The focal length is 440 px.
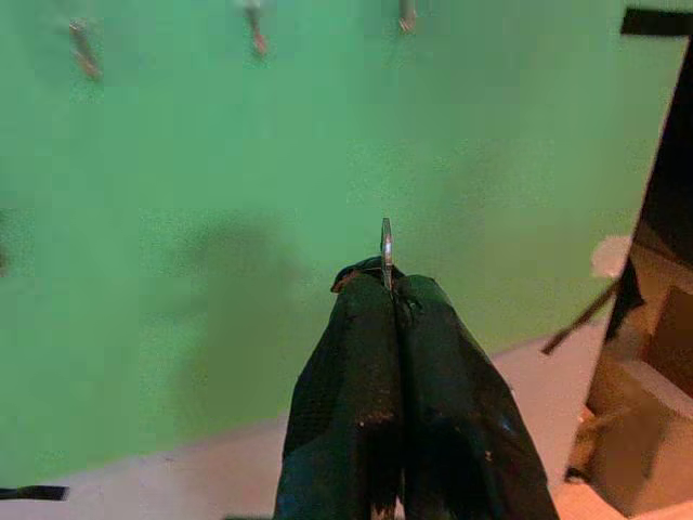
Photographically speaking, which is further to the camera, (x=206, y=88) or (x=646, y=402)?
(x=646, y=402)

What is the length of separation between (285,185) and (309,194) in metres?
0.017

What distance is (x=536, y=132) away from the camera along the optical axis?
33.3 centimetres

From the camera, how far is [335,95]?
0.268 metres

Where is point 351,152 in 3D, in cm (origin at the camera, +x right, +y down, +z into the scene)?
(0.1, -7.0, 28.8)

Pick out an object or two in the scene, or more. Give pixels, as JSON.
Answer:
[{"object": "thin metal key ring", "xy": [386, 250]}]

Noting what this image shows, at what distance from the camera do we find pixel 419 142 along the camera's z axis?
0.302 meters

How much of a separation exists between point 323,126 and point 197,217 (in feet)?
0.317

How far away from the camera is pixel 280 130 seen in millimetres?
267

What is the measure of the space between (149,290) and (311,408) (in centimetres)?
25.7

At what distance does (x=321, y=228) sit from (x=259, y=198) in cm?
4.8

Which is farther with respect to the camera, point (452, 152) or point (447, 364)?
point (452, 152)

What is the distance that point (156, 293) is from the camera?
0.290 m

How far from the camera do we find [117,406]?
323 mm

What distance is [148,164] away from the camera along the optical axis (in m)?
0.251

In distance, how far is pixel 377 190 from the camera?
12.11 inches

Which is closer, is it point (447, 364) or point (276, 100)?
point (447, 364)

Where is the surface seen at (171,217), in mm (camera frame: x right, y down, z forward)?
(-109, -26, 270)
